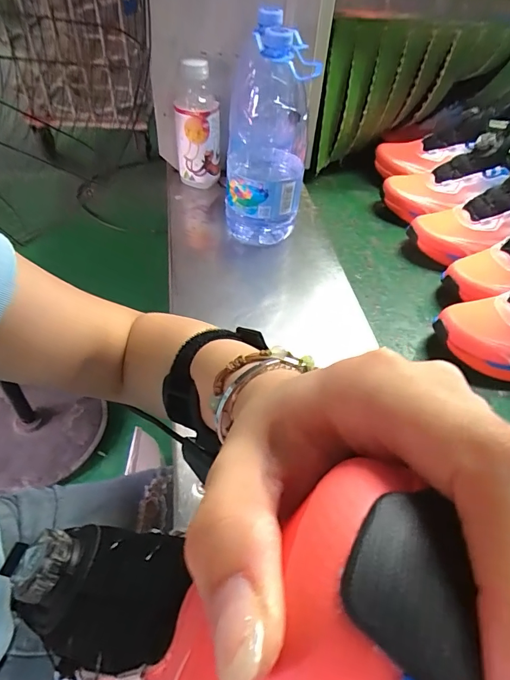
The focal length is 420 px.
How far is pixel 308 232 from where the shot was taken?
2.109ft

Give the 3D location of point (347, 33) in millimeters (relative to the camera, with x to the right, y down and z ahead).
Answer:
(132, -439, 606)

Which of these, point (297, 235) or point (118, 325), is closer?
point (118, 325)

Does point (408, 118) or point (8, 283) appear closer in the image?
point (8, 283)

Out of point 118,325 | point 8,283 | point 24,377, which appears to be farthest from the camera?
point 118,325

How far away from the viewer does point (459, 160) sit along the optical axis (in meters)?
0.689

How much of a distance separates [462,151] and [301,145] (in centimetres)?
33.8

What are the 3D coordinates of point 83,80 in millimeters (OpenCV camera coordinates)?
(-761, -1156, 1884)

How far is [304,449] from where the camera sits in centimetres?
11.2

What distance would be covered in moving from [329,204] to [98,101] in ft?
5.537

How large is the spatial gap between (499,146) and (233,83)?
0.417m

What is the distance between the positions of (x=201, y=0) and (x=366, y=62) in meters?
0.261

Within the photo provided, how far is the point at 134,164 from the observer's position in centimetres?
216.7

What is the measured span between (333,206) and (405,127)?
9.12 inches

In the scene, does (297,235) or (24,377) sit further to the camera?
(297,235)

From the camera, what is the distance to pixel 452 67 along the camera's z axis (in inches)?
27.80

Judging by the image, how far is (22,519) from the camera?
1.495 feet

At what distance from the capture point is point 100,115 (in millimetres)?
1973

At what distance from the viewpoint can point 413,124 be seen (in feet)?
2.659

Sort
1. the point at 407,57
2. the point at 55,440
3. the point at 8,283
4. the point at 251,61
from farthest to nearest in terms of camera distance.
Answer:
the point at 55,440 → the point at 407,57 → the point at 251,61 → the point at 8,283

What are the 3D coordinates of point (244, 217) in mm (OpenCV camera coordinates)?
(-15, -167, 578)

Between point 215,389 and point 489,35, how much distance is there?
79.5 cm

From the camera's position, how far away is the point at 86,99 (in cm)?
193.4
